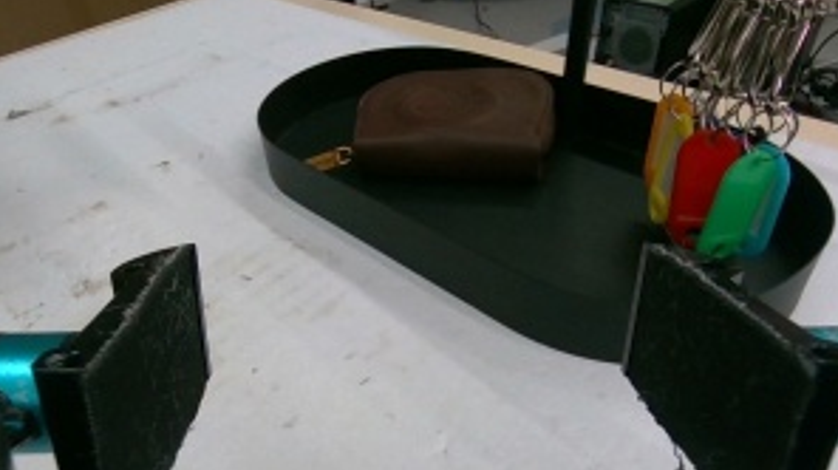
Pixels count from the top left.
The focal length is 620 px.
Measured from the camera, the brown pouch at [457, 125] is 32 centimetres away.
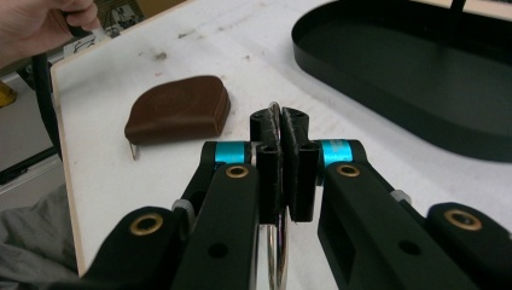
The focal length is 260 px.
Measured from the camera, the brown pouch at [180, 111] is 27 centimetres away.
